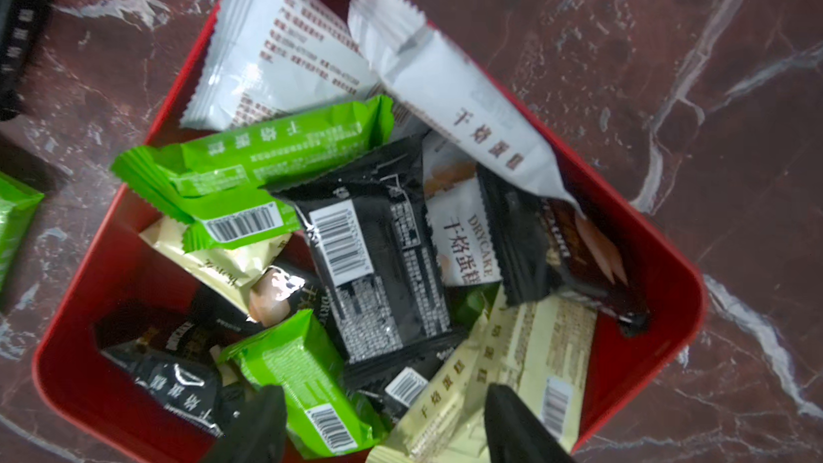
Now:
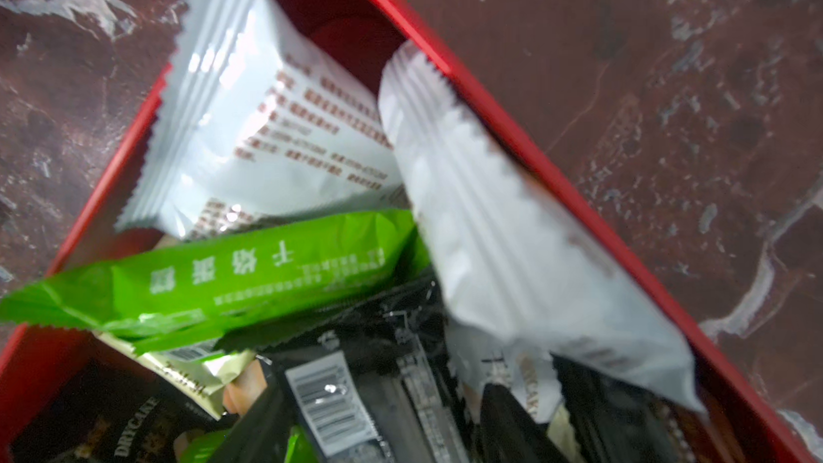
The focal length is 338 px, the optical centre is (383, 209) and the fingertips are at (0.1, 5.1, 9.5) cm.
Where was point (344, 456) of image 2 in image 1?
[348, 287]
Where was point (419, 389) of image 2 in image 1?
[405, 233]
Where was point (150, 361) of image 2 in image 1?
[192, 260]
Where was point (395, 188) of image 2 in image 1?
[366, 89]
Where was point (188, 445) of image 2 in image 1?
[220, 351]
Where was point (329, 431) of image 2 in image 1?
[338, 264]
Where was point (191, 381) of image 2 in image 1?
[225, 275]
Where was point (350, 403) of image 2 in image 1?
[355, 240]
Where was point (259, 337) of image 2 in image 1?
[286, 181]
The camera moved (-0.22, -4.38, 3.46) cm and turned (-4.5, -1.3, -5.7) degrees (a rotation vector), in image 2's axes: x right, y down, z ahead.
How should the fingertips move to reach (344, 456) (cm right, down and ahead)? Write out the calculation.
Match in image 1: (348, 287)
Lens distortion: small
With the camera's turn undone = (348, 287) rotated by (4.5, 1.3, 5.7) degrees = (350, 256)
Parallax in y = 256 − 456 = -200 px
Pixels from centre = 256 − 209 = 47 px
Depth = (focal length × move down − pixels from centre × move ahead) ÷ parallax = (338 × (-4.38) − 47 × 3.46) ÷ (-200) = (-1480.44 − 162.62) ÷ (-200) = -1643.06 ÷ (-200) = 8.2 cm
Right of the camera ≈ -0.9 cm
Down from the camera ≈ 5.6 cm
From the fingertips = (right, down, depth) − fingertips = (-0.9, 5.6, 8.2) − (0.1, 5.1, 9.5) = (-1.0, 0.5, -1.3) cm
Between the fingers? yes
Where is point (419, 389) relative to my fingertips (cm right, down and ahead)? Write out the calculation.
Match in image 1: (405, 233)
Lens distortion: small
With the camera's turn undone = (405, 233) rotated by (4.5, 1.3, 5.7) degrees = (411, 209)
Parallax in y = 209 − 389 = -180 px
Pixels from centre = 209 − 209 = 0 px
Depth = (focal length × move down − pixels from centre × move ahead) ÷ parallax = (338 × (-4.38) − 0 × 3.46) ÷ (-180) = (-1480.44 − 0) ÷ (-180) = -1480.44 ÷ (-180) = 8.2 cm
Right of the camera ≈ 0.9 cm
Down from the camera ≈ 4.1 cm
From the fingertips = (right, down, depth) − fingertips = (0.9, 4.1, 8.2) − (0.1, 5.1, 9.5) = (0.8, -1.0, -1.3) cm
Between the fingers? maybe
